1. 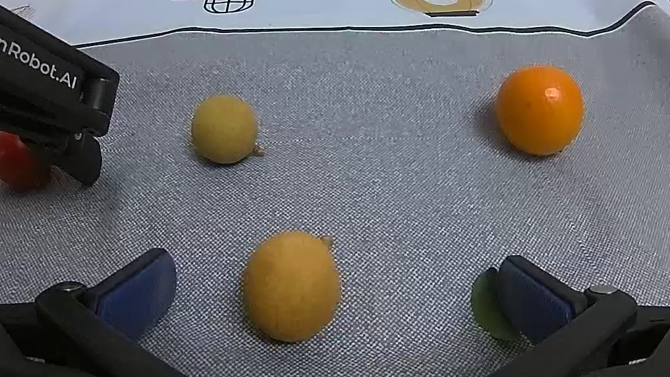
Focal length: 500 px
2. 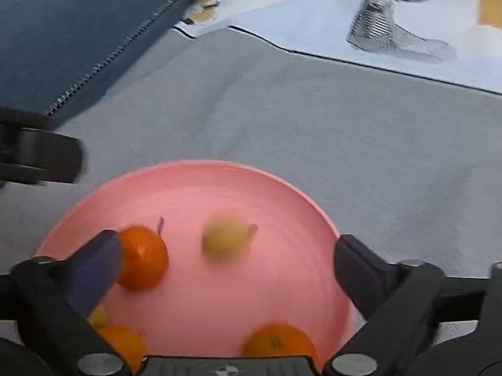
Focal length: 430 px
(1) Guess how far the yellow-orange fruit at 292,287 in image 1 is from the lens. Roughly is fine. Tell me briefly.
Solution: Estimated at 12 centimeters.
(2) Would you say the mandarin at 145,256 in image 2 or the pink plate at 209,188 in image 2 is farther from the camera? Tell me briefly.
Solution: The pink plate, it's more distant.
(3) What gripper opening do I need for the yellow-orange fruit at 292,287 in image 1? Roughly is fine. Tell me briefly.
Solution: Just about 3 centimeters.
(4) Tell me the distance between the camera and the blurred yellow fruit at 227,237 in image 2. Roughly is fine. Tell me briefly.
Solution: I'd say 28 centimeters.
